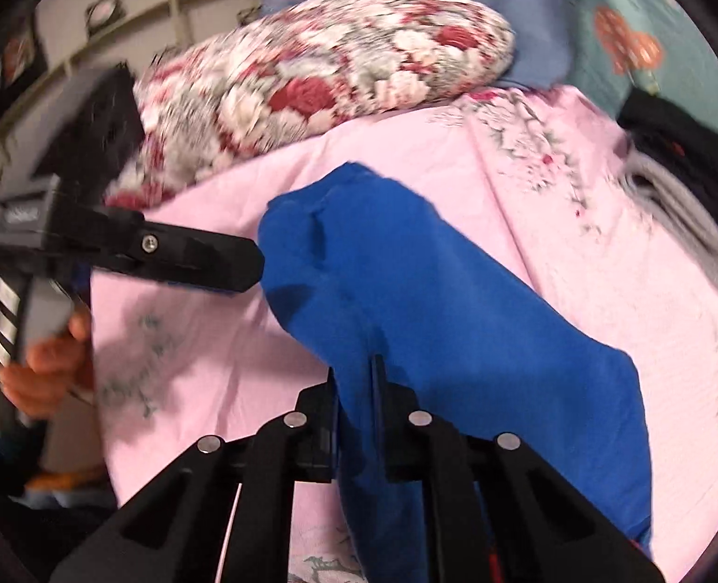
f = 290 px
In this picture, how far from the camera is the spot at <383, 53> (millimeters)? Estimated at 276 millimeters.
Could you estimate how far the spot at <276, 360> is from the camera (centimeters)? Roughly 18.1 centimeters from the viewpoint.
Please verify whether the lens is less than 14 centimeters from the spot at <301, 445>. yes
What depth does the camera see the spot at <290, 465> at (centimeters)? It's about 6.3 centimeters away.
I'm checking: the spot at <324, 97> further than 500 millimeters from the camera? no
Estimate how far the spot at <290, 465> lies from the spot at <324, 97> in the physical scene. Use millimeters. That's roughly 343 millimeters.
